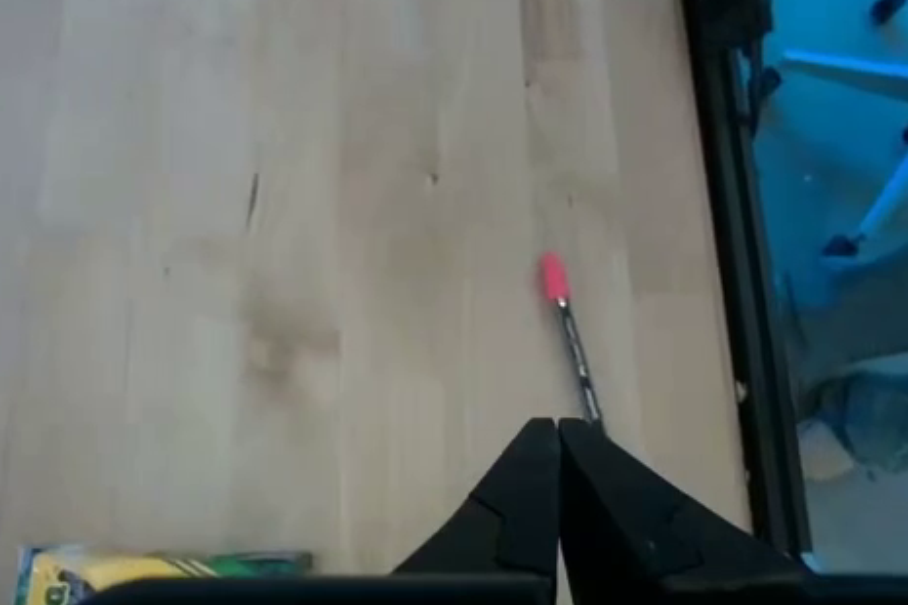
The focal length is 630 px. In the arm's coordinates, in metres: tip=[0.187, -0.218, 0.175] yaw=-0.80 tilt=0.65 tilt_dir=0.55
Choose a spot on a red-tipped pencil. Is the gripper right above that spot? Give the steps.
Red-tipped pencil: at (549, 262)
Going straight down, the gripper lands at: (450, 500)
Error right in the image ≈ 0.046 m
Error up in the image ≈ 0.114 m
Image right, in the arm's axes = (cos(yaw), sin(yaw)) = (cos(-0.80), sin(-0.80)) = (0.697, -0.717)
Image up, in the arm's axes = (-sin(yaw), cos(yaw)) = (0.717, 0.697)
Move = error right × image right + error up × image up = 0.046 × (0.697, -0.717) + 0.114 × (0.717, 0.697) = (0.114, 0.046) m
Goal = tip + move = (0.187, -0.218) + (0.114, 0.046) = (0.301, -0.172) m
Distance to move = √(0.114² + 0.046²) = 0.123 m
Lined up (within 0.02 m)? 0.123 ≥ 0.02, so no
